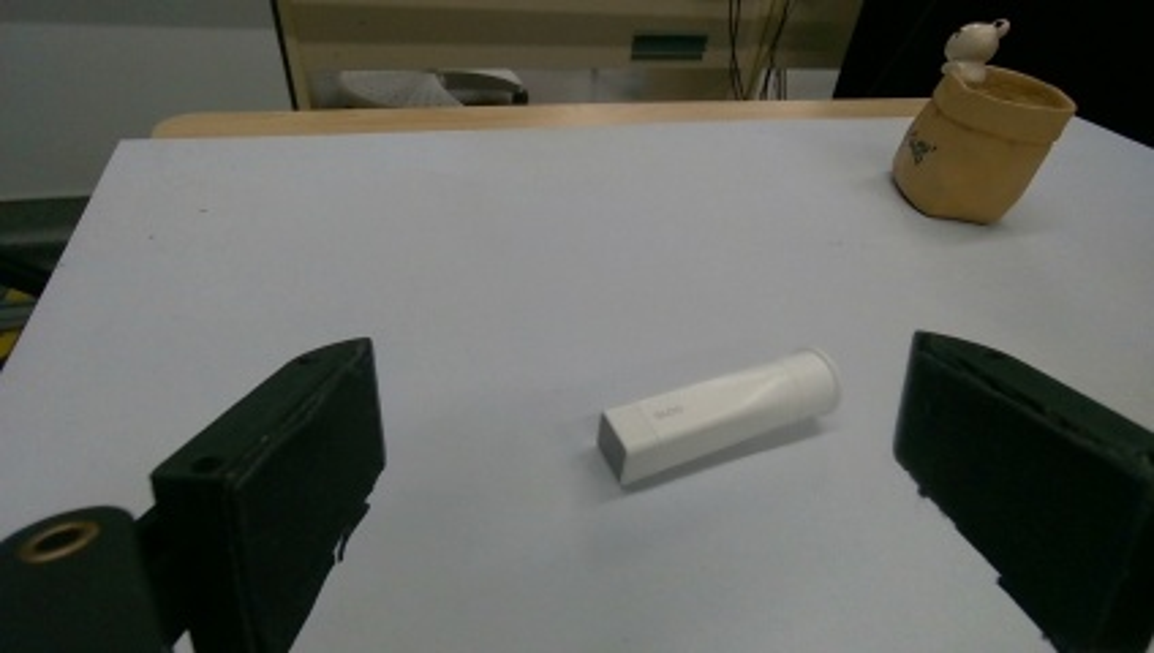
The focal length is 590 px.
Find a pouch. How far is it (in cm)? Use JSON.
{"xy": [983, 145], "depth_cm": 34.0}
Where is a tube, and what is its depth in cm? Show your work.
Location: (717, 414)
Edges: (602, 456), (831, 367)
Apparent span = √((831 − 602)² + (456 − 367)²) = 246 px
True span ≈ 9.0 cm
Distance = focal length × true span ÷ apparent span = 590 × 9.0 ÷ 246 = 21.6 cm
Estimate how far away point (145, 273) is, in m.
0.255
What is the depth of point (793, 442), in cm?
21.9
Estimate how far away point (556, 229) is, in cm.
31.6
